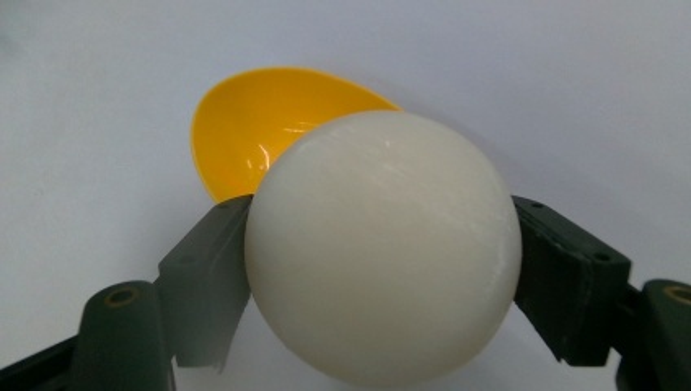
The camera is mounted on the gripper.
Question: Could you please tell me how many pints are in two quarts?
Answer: Four pints

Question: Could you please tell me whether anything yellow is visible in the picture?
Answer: Yes, there is something yellow in the picture.

Question: How far does the camera sit from the white ball seen at (383, 245), in millimeters?
Answer: 74 mm

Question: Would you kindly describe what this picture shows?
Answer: A dark gripper holds a smooth white ball above a pale surface, with a shiny, curved yellow object partly hidden behind the ball.

Question: Estimate how far from the lens pixel (585, 341) is. Measure in millimeters.
Answer: 69 mm

Question: At what distance from the camera does pixel (300, 54) appear, in millimeters?
Answer: 222 mm

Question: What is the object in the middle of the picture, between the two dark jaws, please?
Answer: A white ball

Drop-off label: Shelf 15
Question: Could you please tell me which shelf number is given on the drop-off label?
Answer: The drop-off label gives shelf 15.

Question: camera to pixel (535, 46) longer than camera to pixel (670, 290)? Yes or no?
Answer: yes

